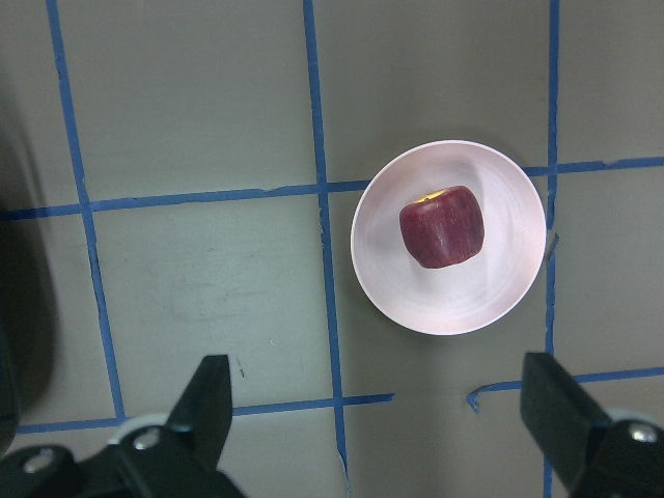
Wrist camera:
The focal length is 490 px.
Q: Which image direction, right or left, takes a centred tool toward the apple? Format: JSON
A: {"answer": "right"}
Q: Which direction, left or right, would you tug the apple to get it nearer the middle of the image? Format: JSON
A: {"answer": "left"}
